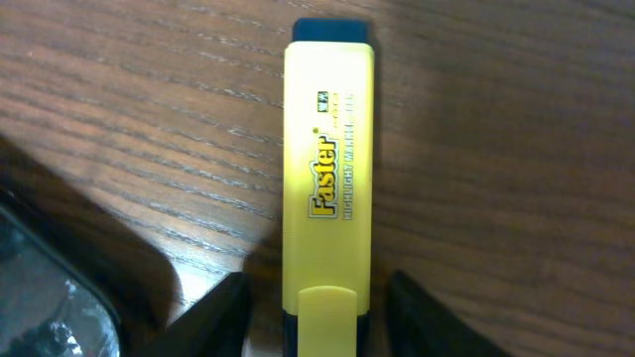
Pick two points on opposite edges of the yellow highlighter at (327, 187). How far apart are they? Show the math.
Actual size ≈ 2.4 cm
Edge pixels: (283, 187), (370, 188)
Size in the image = sqrt((370 - 283)^2 + (188 - 187)^2) = 87 px
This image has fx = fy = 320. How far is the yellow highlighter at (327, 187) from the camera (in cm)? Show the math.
Depth = focal length * actual size / size in the image = 320 * 2.4 / 87 = 8.8 cm
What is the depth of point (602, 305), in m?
0.102
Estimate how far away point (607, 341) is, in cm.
10.2
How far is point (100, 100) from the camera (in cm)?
10.1
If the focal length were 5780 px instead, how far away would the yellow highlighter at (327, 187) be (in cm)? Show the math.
Depth = focal length * actual size / size in the image = 5780 * 2.4 / 87 = 159.4 cm
